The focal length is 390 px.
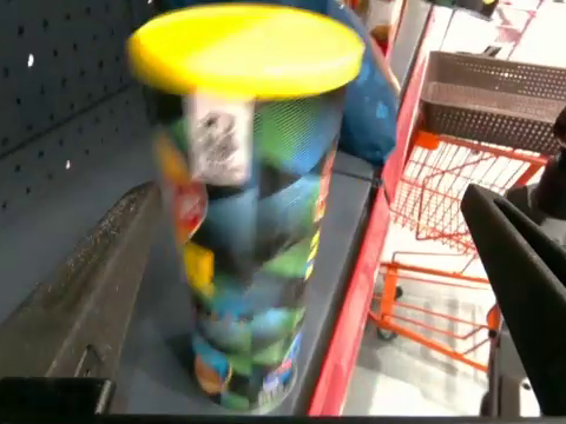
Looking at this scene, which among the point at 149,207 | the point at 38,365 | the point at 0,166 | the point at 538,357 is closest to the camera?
the point at 38,365

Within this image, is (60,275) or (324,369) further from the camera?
(324,369)

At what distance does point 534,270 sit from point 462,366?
1.48 metres

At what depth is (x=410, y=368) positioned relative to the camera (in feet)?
4.28

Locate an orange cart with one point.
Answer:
(454, 198)

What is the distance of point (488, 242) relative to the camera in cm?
10.9

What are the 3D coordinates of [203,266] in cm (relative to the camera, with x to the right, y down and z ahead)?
(-3.1, 2.2, 15.2)

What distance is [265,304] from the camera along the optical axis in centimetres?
16.5

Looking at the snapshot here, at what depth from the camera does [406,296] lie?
1491 mm

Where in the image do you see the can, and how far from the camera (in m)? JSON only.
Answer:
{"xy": [247, 236], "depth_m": 0.137}

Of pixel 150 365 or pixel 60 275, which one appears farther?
pixel 150 365

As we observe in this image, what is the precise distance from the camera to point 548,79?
94.5 centimetres

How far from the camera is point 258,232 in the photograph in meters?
0.14

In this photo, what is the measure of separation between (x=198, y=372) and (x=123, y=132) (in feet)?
1.04

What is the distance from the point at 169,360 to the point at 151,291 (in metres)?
0.06

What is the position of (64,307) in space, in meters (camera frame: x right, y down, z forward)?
(-0.043, 0.019, 0.075)

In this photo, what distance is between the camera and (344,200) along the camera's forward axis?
1.322ft

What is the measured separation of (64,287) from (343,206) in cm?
33.4

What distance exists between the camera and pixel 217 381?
209 millimetres
